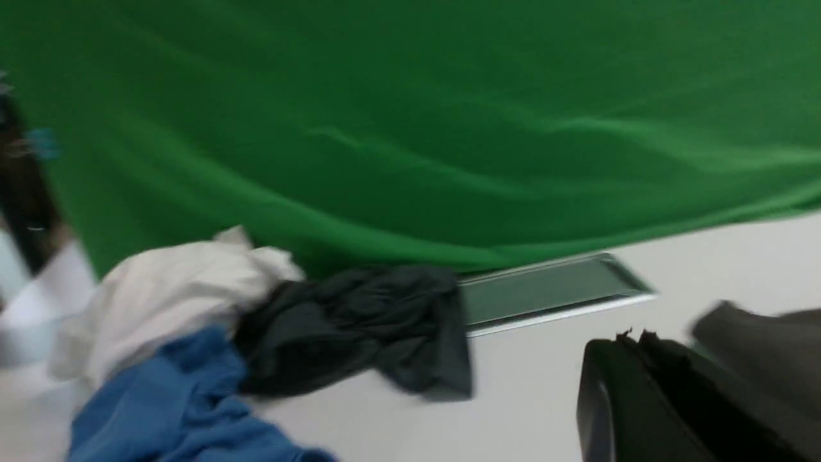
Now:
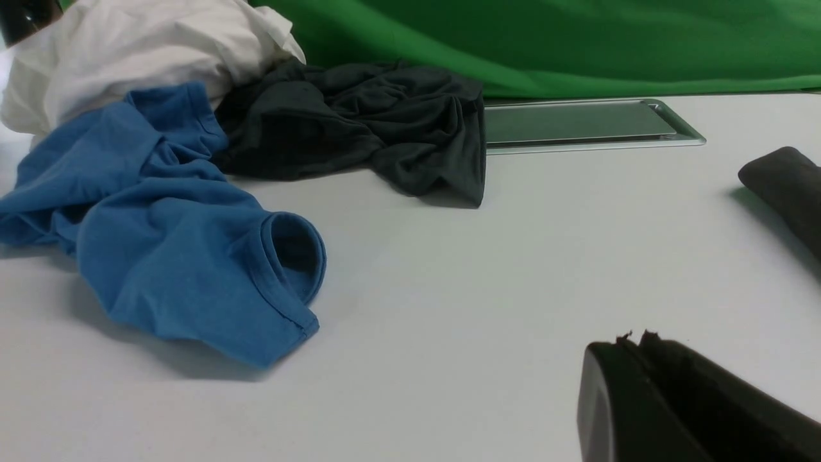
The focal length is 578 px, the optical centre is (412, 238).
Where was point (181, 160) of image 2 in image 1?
[211, 402]
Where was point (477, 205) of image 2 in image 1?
[471, 397]
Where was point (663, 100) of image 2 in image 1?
[615, 253]
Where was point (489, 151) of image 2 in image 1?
[474, 333]
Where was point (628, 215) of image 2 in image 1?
hidden
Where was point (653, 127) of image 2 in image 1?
[610, 285]
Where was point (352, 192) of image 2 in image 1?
[360, 398]
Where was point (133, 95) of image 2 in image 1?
[163, 348]
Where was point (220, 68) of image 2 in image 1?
[232, 307]
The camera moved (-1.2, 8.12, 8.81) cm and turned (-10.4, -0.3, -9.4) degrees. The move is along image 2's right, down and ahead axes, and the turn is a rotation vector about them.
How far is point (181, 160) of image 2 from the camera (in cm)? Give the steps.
In image 1: (211, 402)
Lens distortion: small
Corrected for the turn = (211, 402) rotated by (10.4, 0.3, 9.4) degrees = (205, 260)
Shift in y = 260 − 160 = 100 px
Pixels from centre = 260 − 238 = 22 px
Depth = (focal length × move down − pixels from centre × move ahead) / shift = (578 × 8.12 − 22 × 8.81) / 100 = (4693.36 − 193.82) / 100 = 4499.54 / 100 = 45.0 cm
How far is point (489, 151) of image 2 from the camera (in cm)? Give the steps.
In image 1: (474, 333)
Lens distortion: small
Corrected for the turn = (474, 333) rotated by (10.4, 0.3, 9.4) degrees = (469, 237)
Shift in y = 237 − 151 = 86 px
Pixels from centre = 237 − 238 = -1 px
Depth = (focal length × move down − pixels from centre × move ahead) / shift = (578 × 8.12 − (-1) × 8.81) / 86 = (4693.36 − (-8.81)) / 86 = 4702.17 / 86 = 54.7 cm
